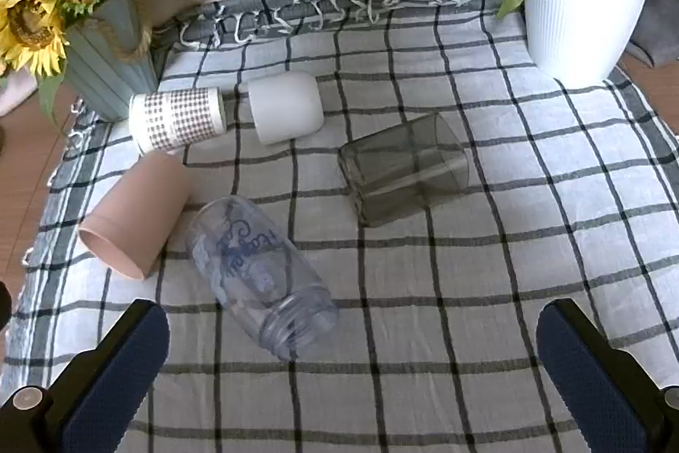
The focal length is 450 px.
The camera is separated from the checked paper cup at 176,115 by 16.7 in.
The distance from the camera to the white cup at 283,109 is 16.0 in.
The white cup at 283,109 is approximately 2.6 in in width.
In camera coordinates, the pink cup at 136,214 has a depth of 13.4 in.
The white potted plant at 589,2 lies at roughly 13.9 in from the camera.
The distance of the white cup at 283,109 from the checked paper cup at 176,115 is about 4.5 in.
